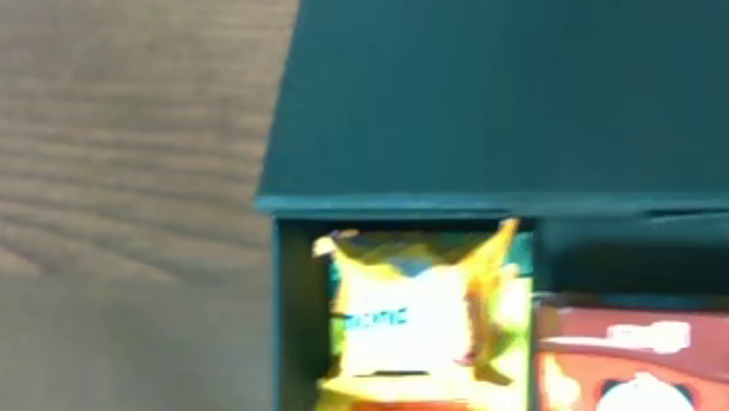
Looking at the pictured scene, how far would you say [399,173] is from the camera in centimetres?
21.5

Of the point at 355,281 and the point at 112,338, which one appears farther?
the point at 112,338

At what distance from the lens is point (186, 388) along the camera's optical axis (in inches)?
12.68

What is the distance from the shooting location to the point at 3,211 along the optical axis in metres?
0.353

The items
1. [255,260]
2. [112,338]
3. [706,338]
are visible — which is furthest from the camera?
[112,338]

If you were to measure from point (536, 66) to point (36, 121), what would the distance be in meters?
0.250

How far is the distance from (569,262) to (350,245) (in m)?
0.094

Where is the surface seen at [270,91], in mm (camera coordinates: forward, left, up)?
(313, 41, 50)

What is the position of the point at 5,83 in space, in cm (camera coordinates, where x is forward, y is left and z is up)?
(35.4, 17.5, 5.9)

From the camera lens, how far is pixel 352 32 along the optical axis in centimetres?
24.4

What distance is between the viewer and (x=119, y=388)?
0.332 meters

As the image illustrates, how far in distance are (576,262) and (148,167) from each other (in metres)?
0.199

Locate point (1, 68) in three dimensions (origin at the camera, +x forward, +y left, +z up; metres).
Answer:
(0.355, 0.177, 0.067)

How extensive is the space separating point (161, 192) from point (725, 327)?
0.806 feet

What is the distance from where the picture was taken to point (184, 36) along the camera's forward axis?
12.82 inches

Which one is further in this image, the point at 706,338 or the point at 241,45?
the point at 241,45

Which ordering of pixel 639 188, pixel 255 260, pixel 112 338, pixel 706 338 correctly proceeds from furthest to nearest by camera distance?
pixel 112 338, pixel 255 260, pixel 706 338, pixel 639 188

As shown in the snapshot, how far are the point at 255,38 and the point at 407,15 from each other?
98 mm

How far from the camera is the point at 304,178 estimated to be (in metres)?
0.223

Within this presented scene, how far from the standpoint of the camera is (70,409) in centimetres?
34.0

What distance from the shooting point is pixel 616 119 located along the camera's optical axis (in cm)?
20.3

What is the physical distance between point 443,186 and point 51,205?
0.221 metres

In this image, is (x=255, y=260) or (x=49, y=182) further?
(x=49, y=182)
